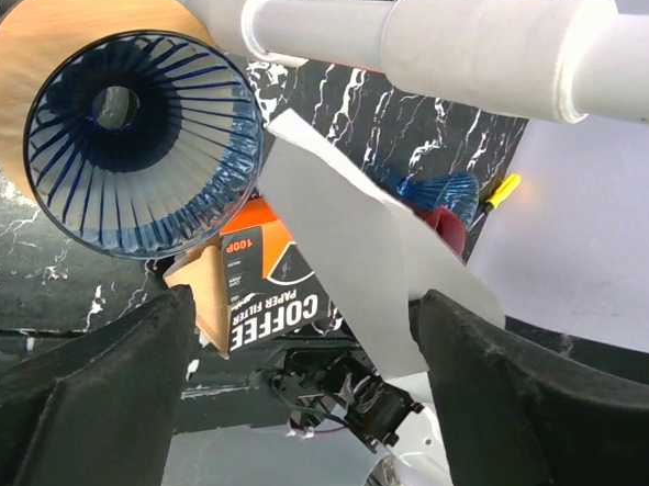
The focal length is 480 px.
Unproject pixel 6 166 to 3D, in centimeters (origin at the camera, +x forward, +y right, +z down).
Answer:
(20.4, -14.1, -3.4)

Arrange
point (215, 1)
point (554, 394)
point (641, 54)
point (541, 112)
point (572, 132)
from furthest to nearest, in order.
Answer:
1. point (572, 132)
2. point (215, 1)
3. point (541, 112)
4. point (641, 54)
5. point (554, 394)

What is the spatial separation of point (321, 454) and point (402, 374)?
2.097 ft

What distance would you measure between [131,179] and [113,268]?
0.20 m

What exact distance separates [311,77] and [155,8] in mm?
261

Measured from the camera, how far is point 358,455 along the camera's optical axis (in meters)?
0.82

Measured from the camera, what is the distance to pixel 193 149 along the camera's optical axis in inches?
9.32

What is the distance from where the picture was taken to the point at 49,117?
0.582 feet

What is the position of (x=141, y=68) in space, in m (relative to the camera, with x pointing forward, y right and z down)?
(0.210, -0.082, -0.078)

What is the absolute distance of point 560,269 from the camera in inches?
29.50

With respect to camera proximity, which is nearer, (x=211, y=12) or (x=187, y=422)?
(x=211, y=12)

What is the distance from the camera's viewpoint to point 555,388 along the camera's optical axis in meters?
0.07

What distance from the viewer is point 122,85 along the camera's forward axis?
233 millimetres

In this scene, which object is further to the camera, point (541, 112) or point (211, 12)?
point (211, 12)

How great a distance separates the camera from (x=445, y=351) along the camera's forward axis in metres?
0.12

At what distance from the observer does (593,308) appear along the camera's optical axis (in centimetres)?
71.0

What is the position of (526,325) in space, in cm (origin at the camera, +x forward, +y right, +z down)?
(15.0, 6.3, 2.6)

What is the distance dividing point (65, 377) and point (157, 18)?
0.20 metres

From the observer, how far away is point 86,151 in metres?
0.22

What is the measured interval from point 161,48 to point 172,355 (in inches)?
4.88

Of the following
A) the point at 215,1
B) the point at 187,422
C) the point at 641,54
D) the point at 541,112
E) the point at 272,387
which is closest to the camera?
the point at 641,54

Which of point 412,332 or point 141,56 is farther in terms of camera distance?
point 141,56

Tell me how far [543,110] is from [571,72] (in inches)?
0.49
